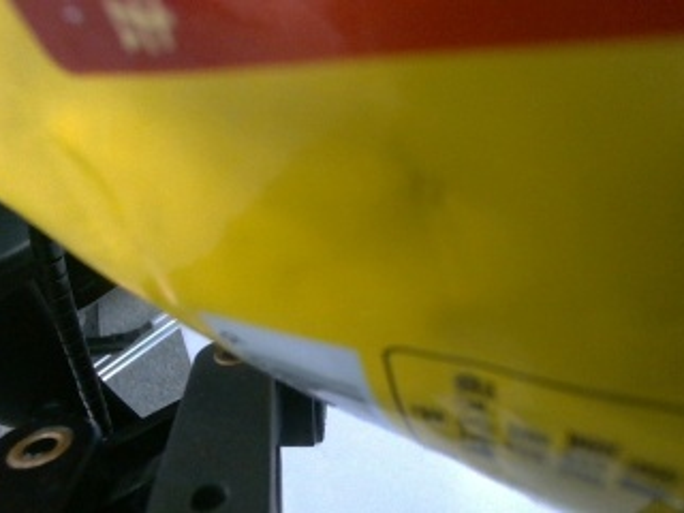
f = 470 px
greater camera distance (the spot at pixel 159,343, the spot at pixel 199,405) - the spot at pixel 159,343
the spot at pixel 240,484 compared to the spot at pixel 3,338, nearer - the spot at pixel 240,484
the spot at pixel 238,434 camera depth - 7 cm
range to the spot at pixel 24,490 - 6 cm
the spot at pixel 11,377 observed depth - 31 cm
